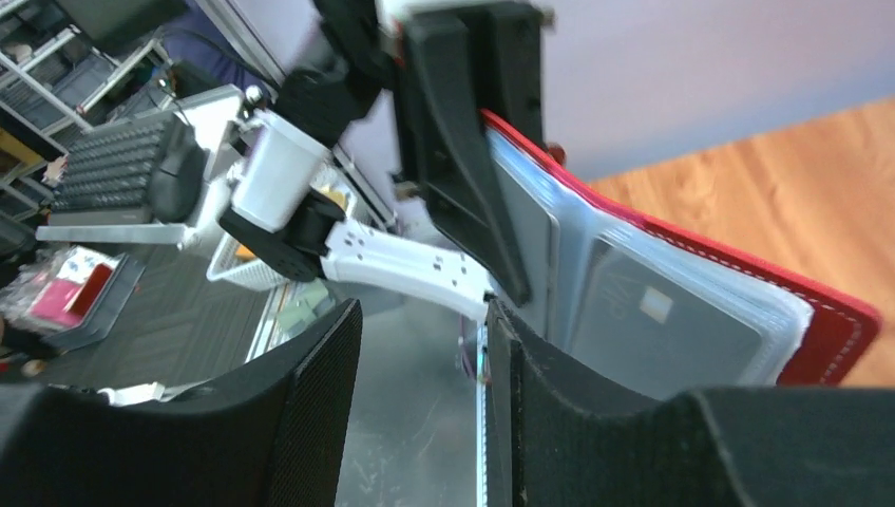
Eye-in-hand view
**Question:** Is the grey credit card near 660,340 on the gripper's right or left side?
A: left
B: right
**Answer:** B: right

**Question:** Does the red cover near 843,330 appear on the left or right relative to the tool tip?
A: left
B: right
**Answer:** B: right

